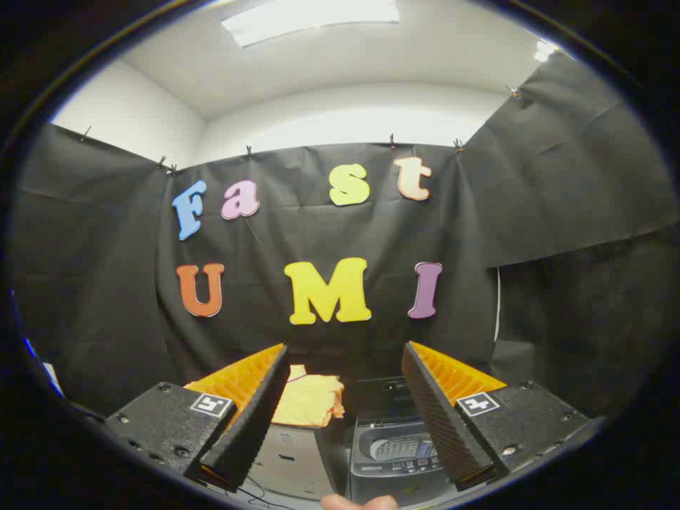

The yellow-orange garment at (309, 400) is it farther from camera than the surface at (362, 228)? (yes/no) no
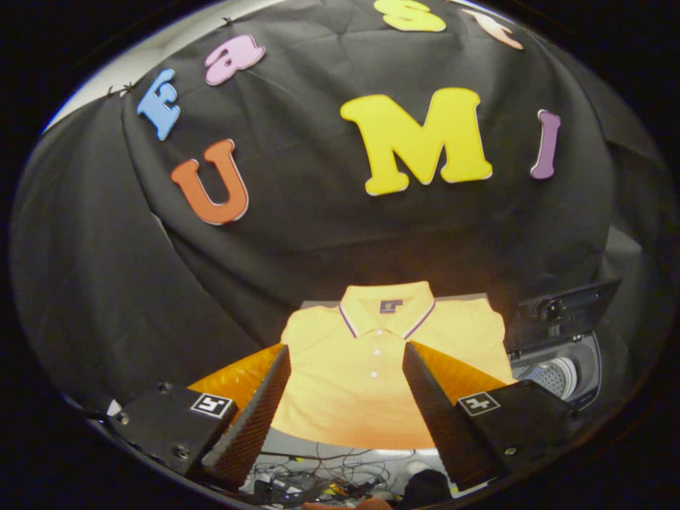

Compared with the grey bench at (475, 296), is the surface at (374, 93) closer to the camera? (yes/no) no
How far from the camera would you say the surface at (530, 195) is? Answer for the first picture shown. 21.5 inches
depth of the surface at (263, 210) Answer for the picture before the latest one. 40.7 inches
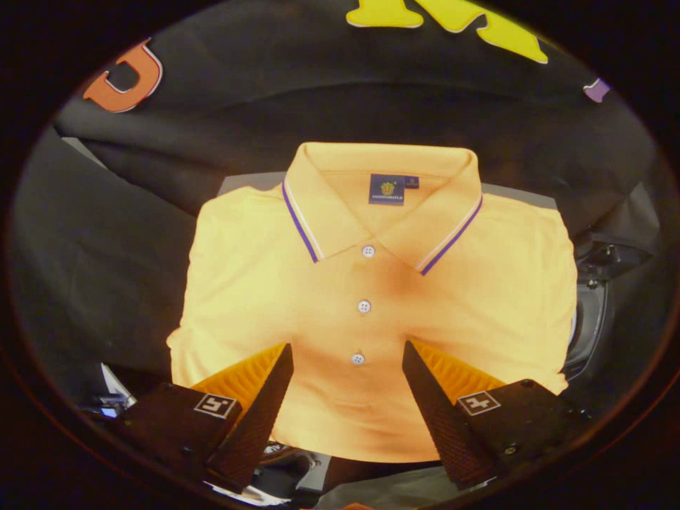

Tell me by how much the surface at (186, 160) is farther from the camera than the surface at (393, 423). 16.2 inches
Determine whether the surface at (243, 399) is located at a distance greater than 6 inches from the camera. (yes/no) no
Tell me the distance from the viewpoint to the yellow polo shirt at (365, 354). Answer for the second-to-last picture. 12.2 inches
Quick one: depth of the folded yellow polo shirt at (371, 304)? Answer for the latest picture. 5.7 inches
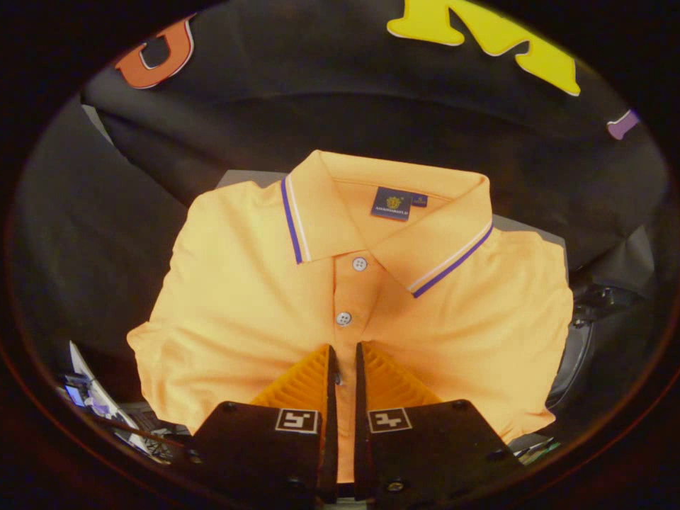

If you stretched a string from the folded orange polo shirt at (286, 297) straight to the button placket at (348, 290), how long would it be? 1.7 inches
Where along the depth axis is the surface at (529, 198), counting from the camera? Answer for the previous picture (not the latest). 6.1 inches
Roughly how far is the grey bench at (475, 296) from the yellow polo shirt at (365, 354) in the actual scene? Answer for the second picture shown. 9.0 inches
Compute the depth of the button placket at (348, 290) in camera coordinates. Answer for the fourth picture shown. 5.8 inches
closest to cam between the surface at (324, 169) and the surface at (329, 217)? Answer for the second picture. the surface at (324, 169)
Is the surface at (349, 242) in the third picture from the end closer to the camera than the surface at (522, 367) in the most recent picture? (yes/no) no
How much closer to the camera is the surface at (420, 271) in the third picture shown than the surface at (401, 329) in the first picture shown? 31.0 inches
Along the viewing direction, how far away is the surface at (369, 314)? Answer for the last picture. 5.5 inches
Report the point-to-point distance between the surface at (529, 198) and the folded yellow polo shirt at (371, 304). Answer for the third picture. 7.5 inches
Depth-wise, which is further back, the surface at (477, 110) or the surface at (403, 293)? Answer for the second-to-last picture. the surface at (477, 110)
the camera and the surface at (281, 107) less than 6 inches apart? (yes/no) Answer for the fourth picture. no
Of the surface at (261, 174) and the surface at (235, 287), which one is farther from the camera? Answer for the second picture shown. the surface at (235, 287)
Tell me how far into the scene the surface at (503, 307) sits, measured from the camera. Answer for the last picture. 4.9 inches
